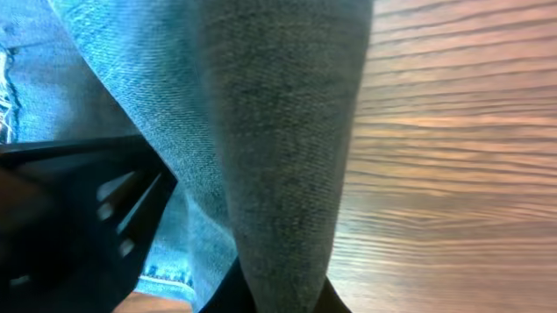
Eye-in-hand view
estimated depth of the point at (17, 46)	21.2 centimetres
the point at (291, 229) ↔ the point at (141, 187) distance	10.3 centimetres
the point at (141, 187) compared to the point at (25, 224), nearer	the point at (25, 224)
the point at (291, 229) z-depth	7.6 centimetres
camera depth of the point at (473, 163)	18.7 centimetres
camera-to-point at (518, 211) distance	19.2 centimetres
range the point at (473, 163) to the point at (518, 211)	4.8 centimetres
